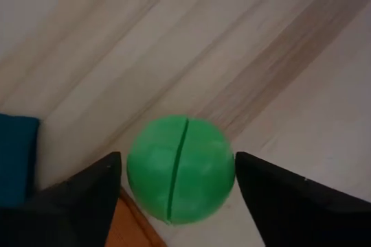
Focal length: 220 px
Query: Tell me how wide the green ball at pixel (x=179, y=168) is.
Result: 2 inches
